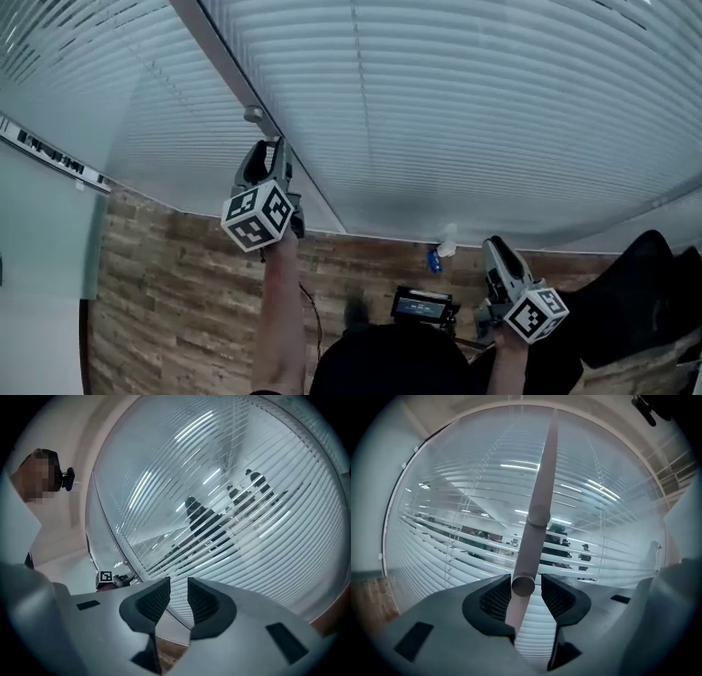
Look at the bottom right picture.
Q1. Find the depth of point (x=525, y=589).
A1. 0.095 meters.

